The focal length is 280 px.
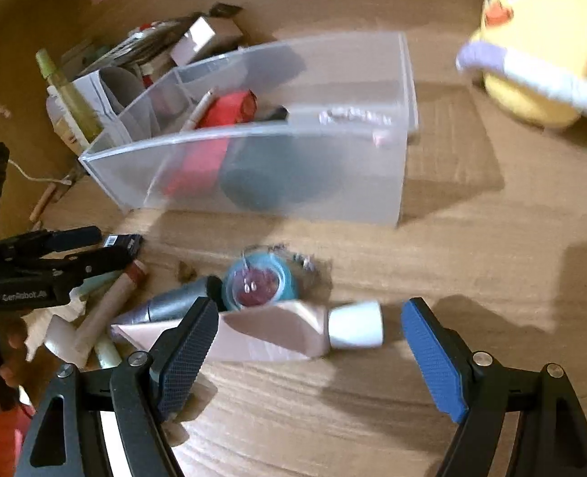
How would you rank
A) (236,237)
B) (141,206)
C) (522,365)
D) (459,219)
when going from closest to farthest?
(522,365)
(459,219)
(236,237)
(141,206)

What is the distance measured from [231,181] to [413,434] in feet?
0.557

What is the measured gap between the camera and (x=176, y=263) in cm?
18.9

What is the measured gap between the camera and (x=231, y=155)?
14.4 centimetres

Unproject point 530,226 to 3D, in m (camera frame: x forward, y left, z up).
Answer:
(0.130, -0.150, 0.007)

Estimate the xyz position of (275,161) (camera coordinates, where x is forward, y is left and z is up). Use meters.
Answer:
(0.140, 0.010, 0.039)

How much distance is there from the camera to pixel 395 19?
0.794 feet

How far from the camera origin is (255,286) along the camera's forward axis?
0.142 meters

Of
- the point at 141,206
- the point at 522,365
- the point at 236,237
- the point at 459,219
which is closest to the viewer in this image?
the point at 522,365

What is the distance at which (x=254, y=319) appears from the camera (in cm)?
12.4

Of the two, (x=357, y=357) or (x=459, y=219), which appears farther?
(x=459, y=219)

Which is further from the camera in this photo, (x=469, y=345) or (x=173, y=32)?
(x=173, y=32)

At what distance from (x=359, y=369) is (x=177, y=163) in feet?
0.516

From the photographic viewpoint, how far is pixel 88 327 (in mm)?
140

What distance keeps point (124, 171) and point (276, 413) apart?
19.9cm

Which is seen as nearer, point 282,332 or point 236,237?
point 282,332

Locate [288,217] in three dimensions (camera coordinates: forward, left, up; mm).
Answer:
(185, 3, 14)

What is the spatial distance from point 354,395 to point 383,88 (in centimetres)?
24.8

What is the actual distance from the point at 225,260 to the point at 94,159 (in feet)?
0.466

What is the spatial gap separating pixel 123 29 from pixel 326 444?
58.9 centimetres

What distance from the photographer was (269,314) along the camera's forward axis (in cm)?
12.3

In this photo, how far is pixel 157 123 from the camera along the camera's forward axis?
25.9 centimetres

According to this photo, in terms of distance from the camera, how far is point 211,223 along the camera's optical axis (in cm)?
20.3
